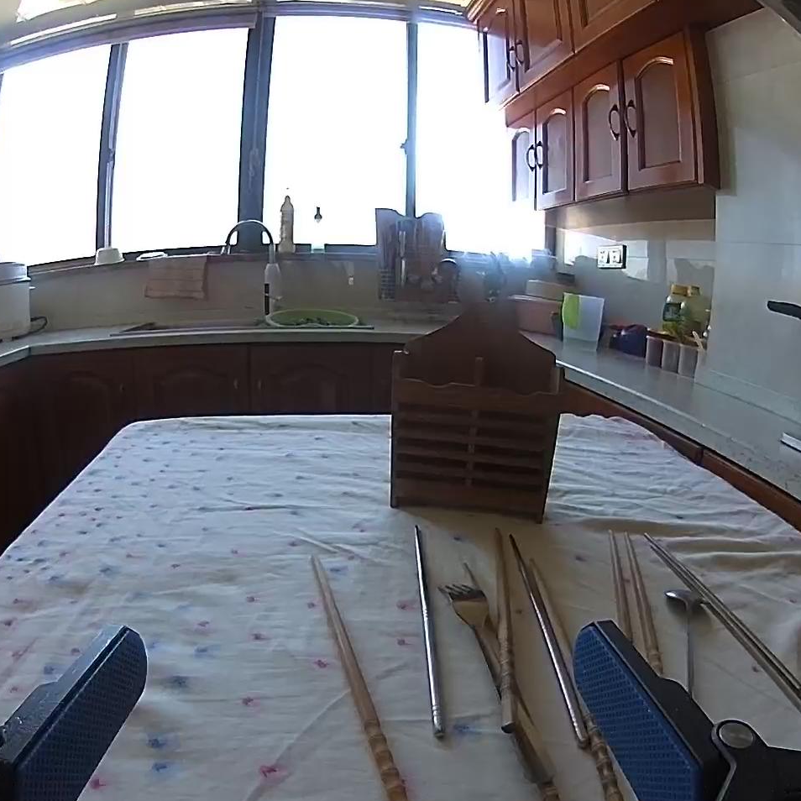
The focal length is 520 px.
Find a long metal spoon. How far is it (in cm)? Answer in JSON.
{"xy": [682, 599], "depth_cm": 31.1}
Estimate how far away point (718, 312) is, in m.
0.885
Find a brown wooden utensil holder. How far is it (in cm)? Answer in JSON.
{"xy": [472, 390], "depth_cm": 41.7}
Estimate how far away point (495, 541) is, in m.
0.401
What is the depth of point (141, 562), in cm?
35.2
